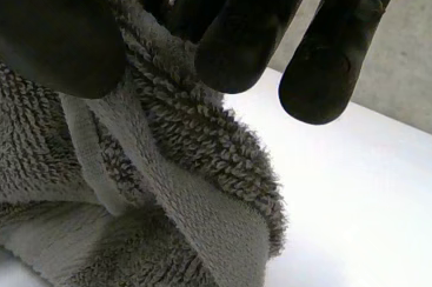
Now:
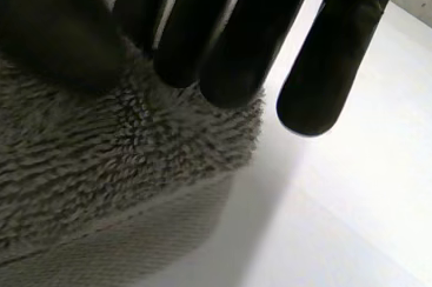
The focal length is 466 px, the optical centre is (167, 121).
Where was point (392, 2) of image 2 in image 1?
[429, 135]
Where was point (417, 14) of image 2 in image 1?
out of view
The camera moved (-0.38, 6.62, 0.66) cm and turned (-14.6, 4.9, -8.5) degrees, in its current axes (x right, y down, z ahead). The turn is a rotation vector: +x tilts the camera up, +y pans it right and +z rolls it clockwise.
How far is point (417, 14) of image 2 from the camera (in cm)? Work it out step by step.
Match in image 1: out of view, so can't triangulate
Depth by eye ≈ 61.3 cm
